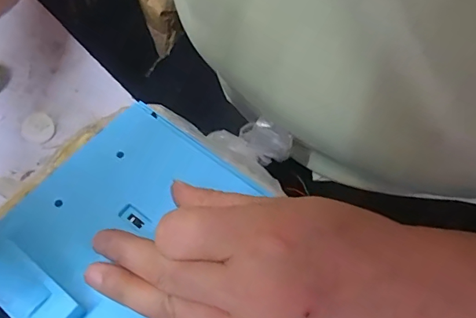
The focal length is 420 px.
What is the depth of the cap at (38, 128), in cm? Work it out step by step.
Edge pixels: (21, 128), (55, 128)
Physical size ≈ 2.6 cm
Size in the image = 55 - 21 = 34 px
Depth = focal length * physical size / size in the image = 420 * 2.6 / 34 = 32.1 cm
